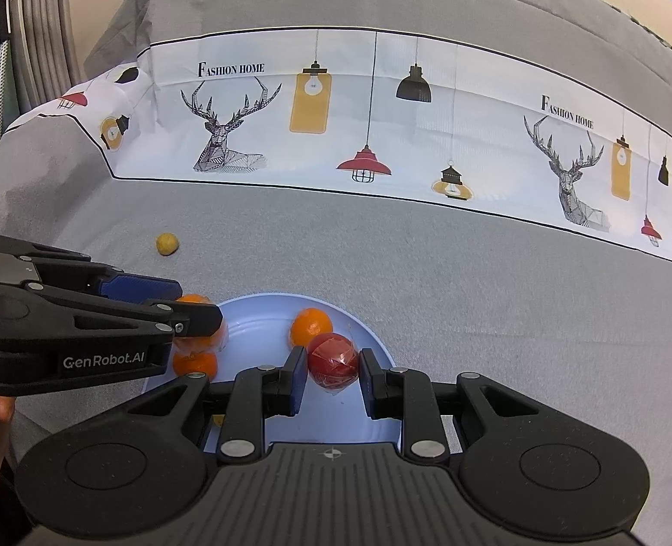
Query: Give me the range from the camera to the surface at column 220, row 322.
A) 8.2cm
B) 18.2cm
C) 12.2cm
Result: B
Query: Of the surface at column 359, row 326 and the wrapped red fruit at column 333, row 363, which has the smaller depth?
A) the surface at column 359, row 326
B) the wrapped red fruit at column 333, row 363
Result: B
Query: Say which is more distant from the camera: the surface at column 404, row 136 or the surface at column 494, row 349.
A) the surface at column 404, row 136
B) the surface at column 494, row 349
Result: A
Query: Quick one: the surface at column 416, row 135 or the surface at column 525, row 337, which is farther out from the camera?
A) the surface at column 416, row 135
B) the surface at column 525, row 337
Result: A
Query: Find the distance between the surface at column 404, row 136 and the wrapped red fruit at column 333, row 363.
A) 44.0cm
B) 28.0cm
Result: A
